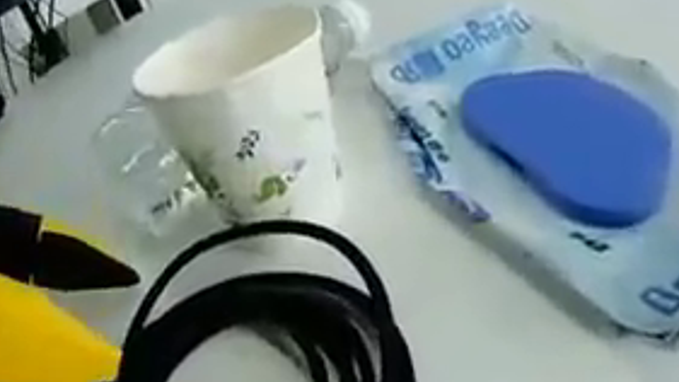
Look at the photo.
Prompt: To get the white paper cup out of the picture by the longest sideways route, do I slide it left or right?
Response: Right.

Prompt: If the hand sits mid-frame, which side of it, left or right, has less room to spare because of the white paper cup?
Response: Left.

